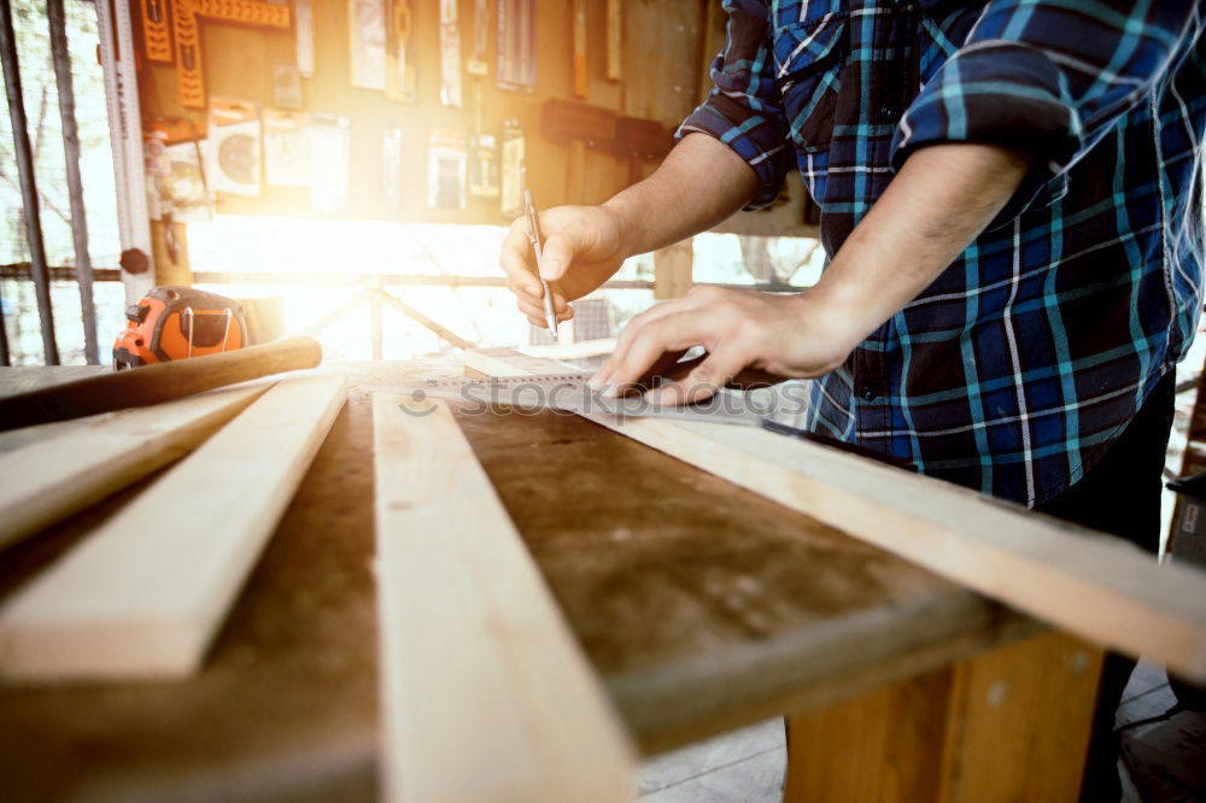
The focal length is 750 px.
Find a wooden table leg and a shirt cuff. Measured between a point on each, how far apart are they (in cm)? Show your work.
Wooden table leg: at (955, 732), depth ≈ 47.2 cm
Shirt cuff: at (997, 117), depth ≈ 54.1 cm
Difference across the image ≈ 41.6 cm
Depth difference = 54.1 - 47.2 = 6.9 cm
Straight-line distance = √(difference across the image² + depth difference²) = √(41.6² + 6.9²) = 42.2 cm
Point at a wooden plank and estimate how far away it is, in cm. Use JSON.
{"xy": [474, 637], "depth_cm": 31.8}
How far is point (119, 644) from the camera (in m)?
0.304
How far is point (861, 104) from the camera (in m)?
0.801
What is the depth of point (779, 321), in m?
0.598
